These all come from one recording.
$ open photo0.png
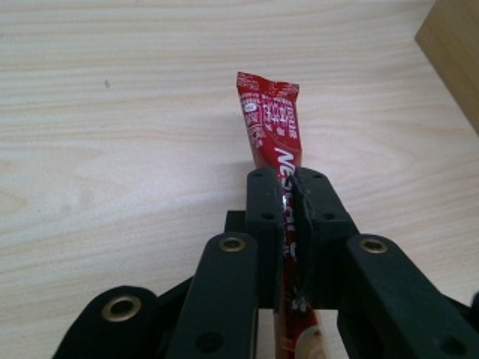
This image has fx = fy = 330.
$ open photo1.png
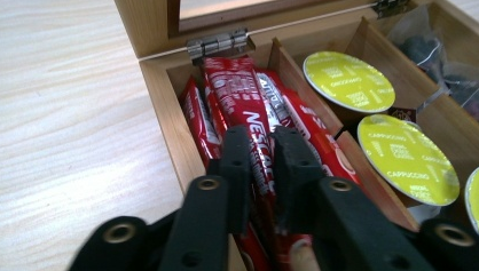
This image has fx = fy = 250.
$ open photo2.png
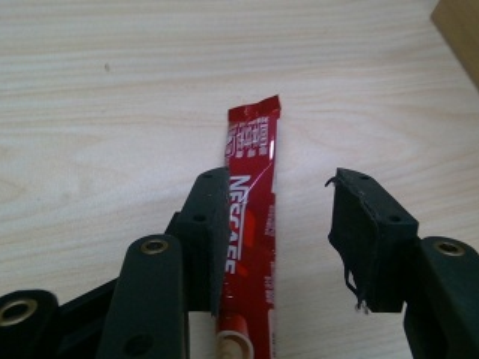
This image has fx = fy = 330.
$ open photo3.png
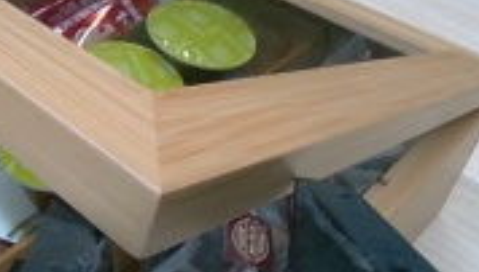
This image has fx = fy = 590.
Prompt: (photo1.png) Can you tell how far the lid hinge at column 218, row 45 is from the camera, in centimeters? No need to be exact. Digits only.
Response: 14

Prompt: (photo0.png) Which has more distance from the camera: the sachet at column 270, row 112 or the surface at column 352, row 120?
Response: surface at column 352, row 120

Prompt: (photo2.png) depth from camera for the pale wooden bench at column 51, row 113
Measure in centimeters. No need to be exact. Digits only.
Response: 16

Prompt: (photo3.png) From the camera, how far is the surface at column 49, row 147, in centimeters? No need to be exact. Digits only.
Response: 9

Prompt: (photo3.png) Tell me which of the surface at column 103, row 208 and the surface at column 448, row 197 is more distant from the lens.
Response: surface at column 448, row 197

